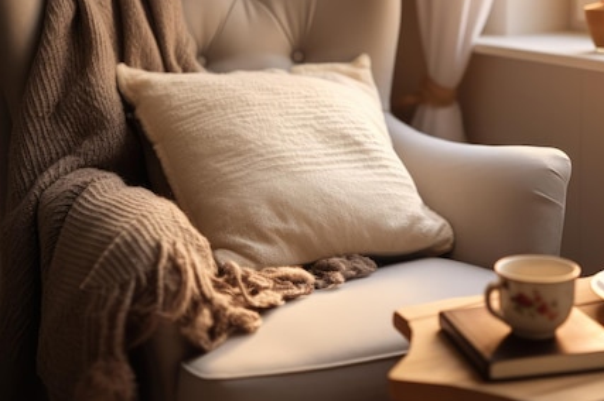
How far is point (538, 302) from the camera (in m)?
1.277
